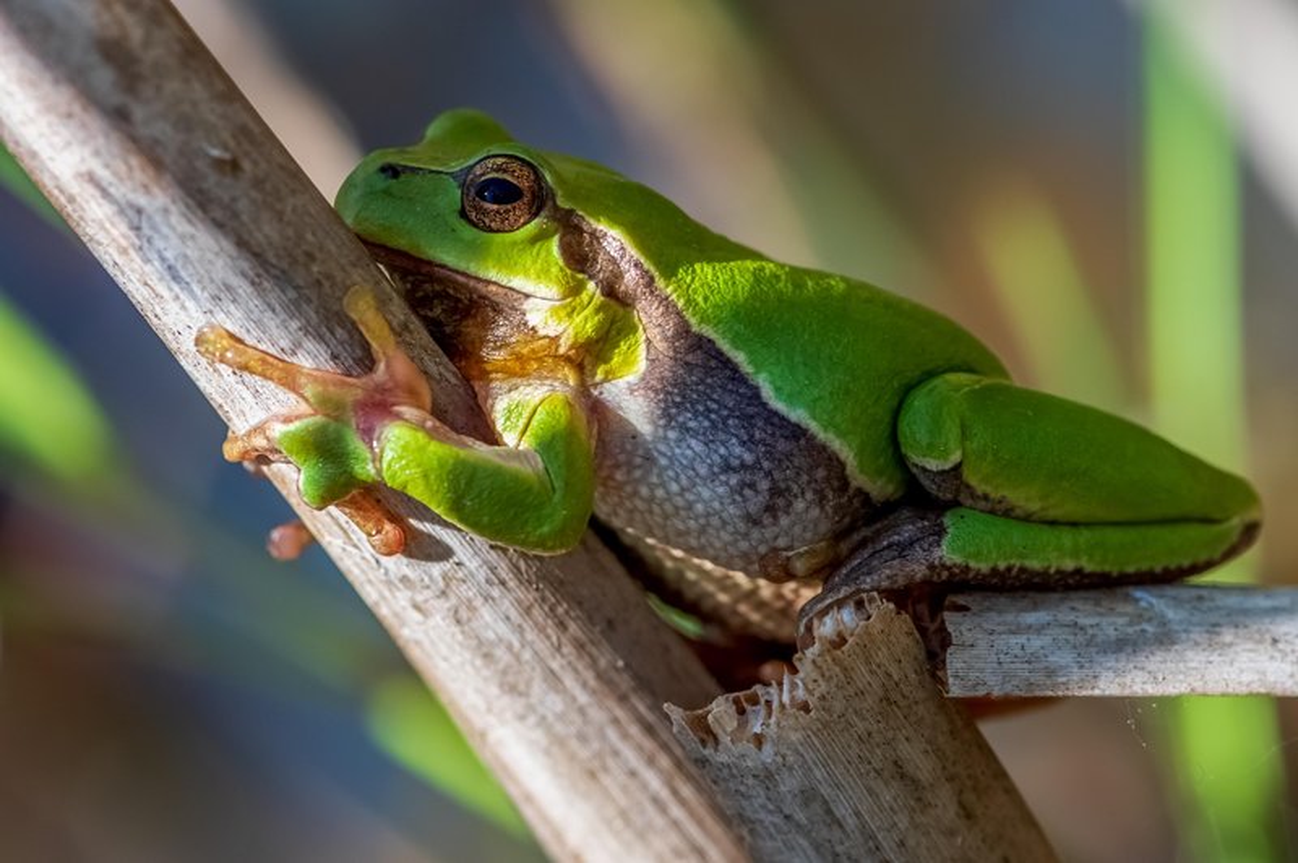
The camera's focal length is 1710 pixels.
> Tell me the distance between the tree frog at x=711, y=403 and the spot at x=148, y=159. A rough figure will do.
0.03 meters.
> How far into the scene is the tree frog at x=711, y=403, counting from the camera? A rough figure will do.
0.08 meters.
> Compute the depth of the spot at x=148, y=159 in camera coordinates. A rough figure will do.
0.06 meters.
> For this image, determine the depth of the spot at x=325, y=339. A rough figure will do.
0.06 meters.
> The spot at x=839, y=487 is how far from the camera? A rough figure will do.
0.08 meters.
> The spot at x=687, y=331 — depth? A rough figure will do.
0.07 meters.
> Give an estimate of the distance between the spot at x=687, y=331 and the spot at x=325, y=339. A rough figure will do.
0.02 meters.
